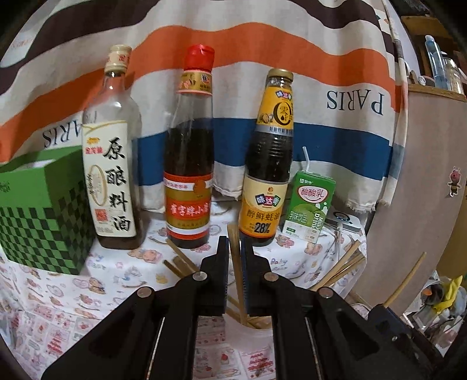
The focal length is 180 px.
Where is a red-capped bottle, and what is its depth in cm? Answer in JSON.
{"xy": [188, 155], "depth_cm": 19.3}
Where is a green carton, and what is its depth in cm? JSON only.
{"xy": [313, 190], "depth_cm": 25.3}
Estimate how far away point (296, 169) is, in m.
0.288
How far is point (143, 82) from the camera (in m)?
0.163
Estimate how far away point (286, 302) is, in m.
0.062
